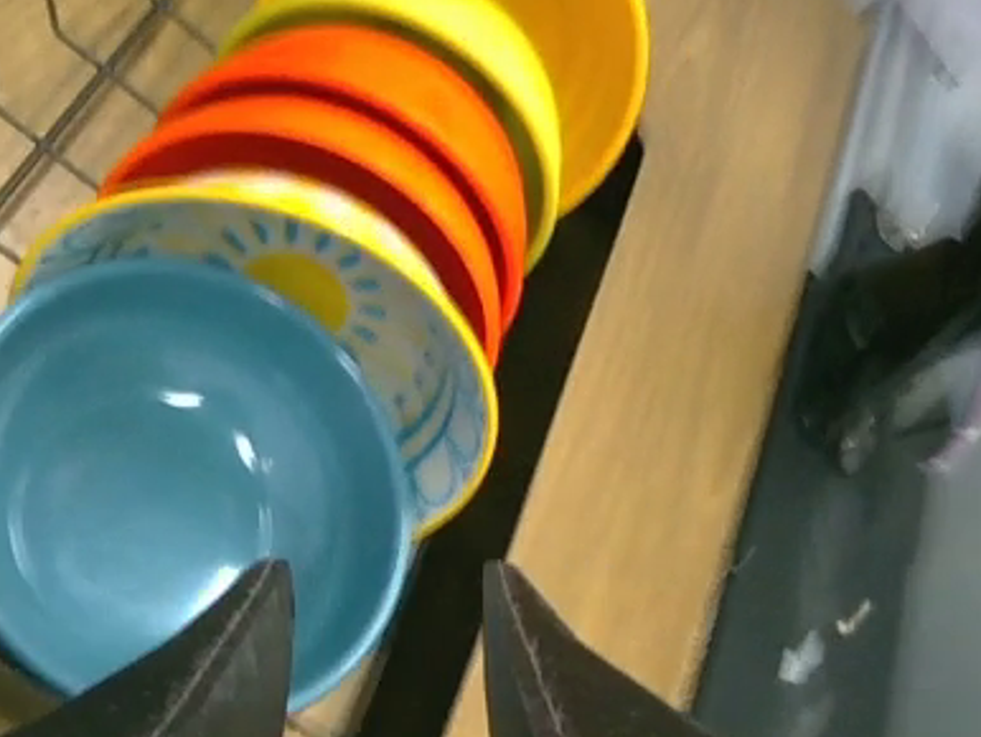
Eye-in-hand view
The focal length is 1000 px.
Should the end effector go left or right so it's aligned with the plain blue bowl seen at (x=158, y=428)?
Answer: left
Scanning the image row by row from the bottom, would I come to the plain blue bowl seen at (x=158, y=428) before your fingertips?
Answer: no
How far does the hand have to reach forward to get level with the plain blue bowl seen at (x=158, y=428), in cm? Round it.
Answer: roughly 9 centimeters
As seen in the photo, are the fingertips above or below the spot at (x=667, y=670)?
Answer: above
